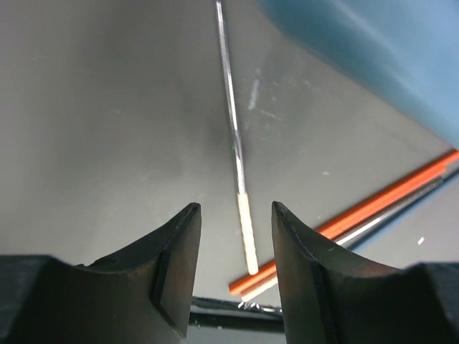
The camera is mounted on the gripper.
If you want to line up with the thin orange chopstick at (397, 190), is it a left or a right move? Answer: Right
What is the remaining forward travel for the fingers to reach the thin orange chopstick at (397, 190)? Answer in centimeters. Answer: 4.1 centimetres
